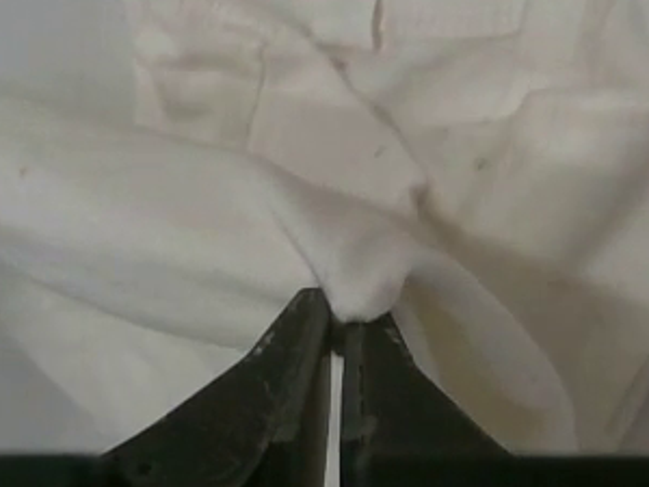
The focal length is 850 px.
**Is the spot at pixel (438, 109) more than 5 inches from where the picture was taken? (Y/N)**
Y.

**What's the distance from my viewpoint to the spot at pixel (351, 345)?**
Roughly 117 millimetres.

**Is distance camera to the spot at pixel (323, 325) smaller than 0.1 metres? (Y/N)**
N.

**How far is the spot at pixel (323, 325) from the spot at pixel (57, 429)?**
Roughly 365 millimetres.

